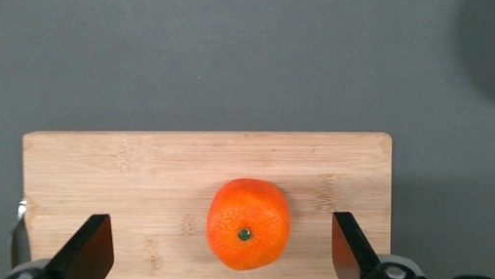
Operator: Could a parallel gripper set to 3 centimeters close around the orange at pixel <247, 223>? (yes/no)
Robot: No
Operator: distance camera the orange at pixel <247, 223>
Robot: Looks like 28.1 centimeters.
